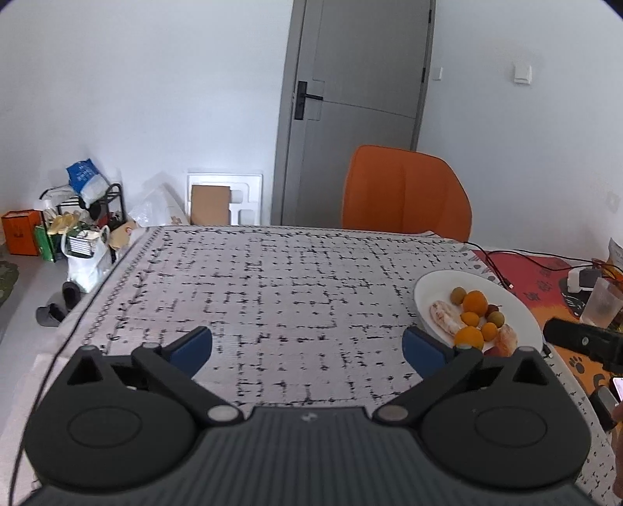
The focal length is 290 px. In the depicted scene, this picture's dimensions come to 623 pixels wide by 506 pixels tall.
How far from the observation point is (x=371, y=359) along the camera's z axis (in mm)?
303

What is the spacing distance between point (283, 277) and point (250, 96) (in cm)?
142.9

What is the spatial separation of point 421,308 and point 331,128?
1.500 metres

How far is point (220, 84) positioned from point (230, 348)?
1.594m

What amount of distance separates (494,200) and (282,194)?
1.198m

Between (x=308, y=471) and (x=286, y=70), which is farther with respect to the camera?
(x=286, y=70)

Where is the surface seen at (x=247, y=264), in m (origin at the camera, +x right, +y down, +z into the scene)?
(-0.095, 0.006, 0.439)

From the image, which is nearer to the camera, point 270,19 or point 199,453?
point 199,453

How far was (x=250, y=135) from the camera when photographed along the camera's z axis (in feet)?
5.097

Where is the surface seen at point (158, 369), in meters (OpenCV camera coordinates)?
(-0.045, 0.033, 0.074)

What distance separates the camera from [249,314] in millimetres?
336

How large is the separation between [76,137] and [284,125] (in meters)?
1.407

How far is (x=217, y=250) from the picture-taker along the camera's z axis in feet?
1.529

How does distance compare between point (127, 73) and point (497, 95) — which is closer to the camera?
point (497, 95)

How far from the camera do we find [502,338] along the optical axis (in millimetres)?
306

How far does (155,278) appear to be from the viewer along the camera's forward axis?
0.378 m

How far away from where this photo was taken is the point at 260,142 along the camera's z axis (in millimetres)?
1581

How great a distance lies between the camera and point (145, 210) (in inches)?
57.06

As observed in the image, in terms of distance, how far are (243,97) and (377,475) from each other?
1738 millimetres

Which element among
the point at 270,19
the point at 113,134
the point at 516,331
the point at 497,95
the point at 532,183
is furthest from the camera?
the point at 113,134

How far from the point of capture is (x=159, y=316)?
0.310 metres

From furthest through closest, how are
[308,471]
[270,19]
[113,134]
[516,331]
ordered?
[113,134] > [270,19] > [516,331] > [308,471]

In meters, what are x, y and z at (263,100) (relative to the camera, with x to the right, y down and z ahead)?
(-0.257, -0.909, 1.458)
